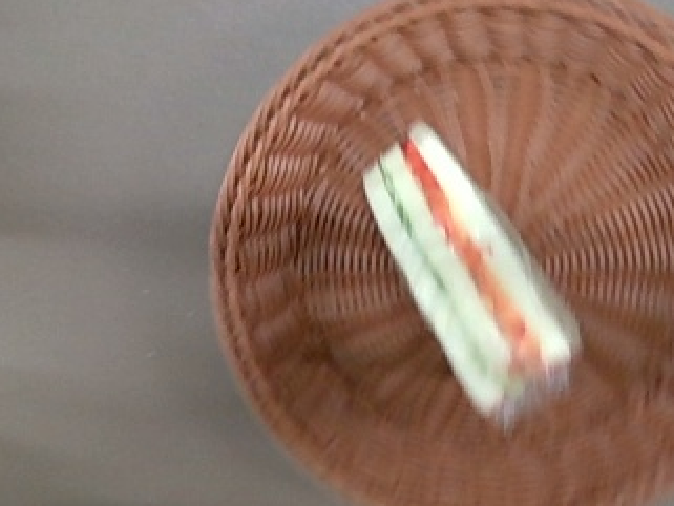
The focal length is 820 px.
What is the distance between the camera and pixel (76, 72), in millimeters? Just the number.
465
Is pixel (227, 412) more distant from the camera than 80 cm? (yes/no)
no
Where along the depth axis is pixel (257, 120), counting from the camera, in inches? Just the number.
15.8
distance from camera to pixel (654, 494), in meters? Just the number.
0.416
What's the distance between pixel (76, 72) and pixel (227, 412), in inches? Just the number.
8.5
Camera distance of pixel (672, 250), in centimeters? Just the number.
42.8
